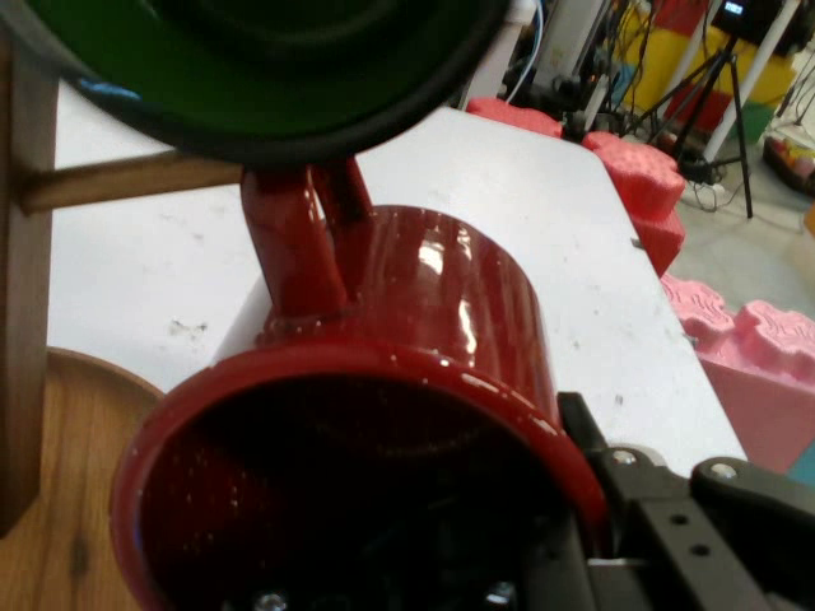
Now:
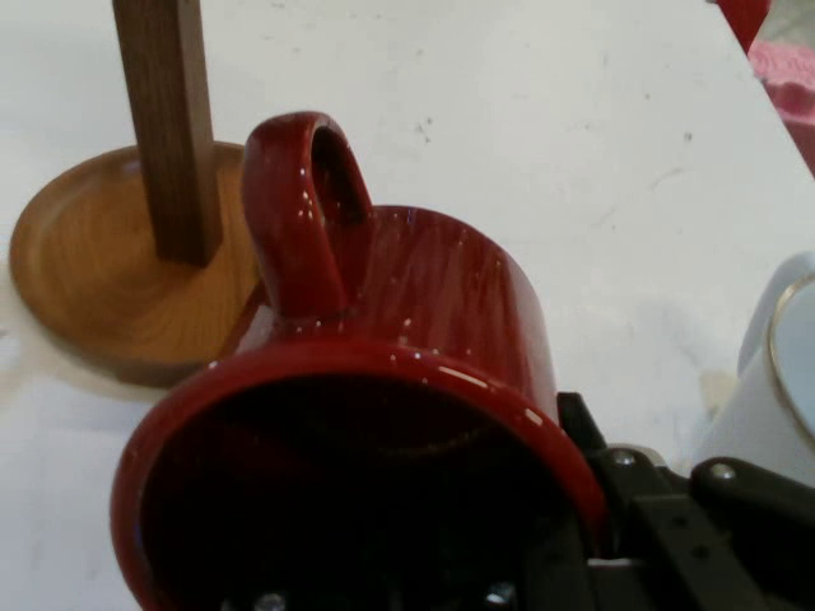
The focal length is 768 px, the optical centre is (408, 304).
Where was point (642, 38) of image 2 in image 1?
[570, 278]
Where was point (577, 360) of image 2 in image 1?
out of view
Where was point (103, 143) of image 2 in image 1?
out of view
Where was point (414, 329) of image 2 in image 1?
moved
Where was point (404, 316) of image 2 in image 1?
moved
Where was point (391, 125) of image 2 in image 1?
hidden
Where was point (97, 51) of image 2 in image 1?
out of view
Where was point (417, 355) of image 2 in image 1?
moved
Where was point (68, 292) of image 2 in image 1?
out of view
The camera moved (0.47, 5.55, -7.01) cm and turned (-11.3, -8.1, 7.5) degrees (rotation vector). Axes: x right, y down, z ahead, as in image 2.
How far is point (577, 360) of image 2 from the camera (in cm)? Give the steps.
Match in image 1: out of view, so can't triangulate
Estimated depth ≈ 34.0 cm
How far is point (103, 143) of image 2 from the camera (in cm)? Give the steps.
Match in image 1: out of view, so can't triangulate
Estimated depth ≈ 41.9 cm
